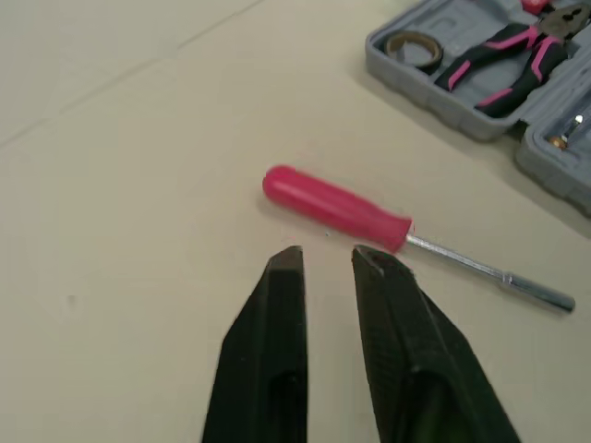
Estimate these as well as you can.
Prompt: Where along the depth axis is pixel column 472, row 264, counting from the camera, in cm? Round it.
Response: Approximately 20 cm.

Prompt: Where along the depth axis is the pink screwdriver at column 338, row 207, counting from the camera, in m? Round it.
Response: Approximately 0.20 m.

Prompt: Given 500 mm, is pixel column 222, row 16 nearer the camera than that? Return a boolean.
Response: True

